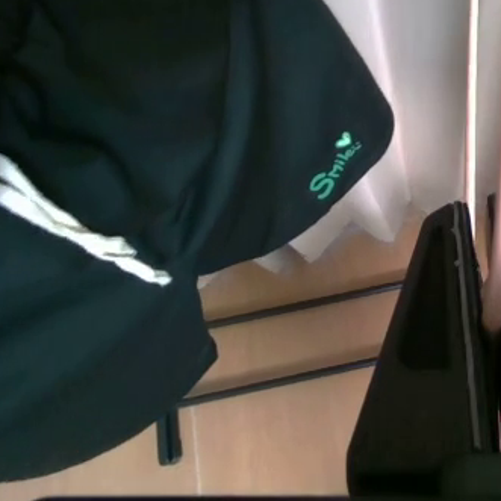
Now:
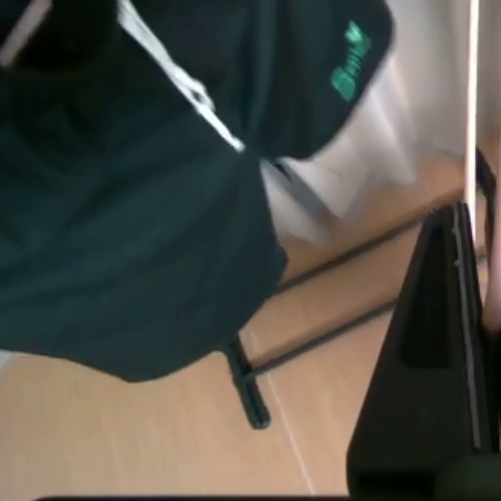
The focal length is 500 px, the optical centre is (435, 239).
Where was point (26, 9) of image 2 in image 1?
out of view
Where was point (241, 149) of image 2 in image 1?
[168, 282]
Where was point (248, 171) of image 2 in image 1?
[179, 293]
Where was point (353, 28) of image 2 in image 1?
[345, 136]
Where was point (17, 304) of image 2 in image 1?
out of view
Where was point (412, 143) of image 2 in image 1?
[401, 203]
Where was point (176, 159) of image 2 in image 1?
[78, 300]
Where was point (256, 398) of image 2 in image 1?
[173, 431]
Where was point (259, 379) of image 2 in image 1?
[182, 411]
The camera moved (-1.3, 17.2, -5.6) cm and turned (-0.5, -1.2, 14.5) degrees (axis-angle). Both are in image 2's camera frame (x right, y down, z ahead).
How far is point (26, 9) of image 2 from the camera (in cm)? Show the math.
In image 1: out of view, so can't triangulate
Depth by eye ≈ 29.7 cm
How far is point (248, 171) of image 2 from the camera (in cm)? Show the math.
In image 1: (179, 293)
Lens distortion: small
With the camera's turn undone = (179, 293) rotated by (0.5, 1.2, -14.5) degrees = (213, 348)
Disparity in y = 348 - 171 = 177 px
Pixels from centre = 348 - 239 = 109 px
Depth = (focal length × move down - pixels from centre × move ahead) / disparity = (500 × 17.2 - 109 × (-5.6)) / 177 = (8600 - (-610.4)) / 177 = 9210.4 / 177 = 52.0 cm
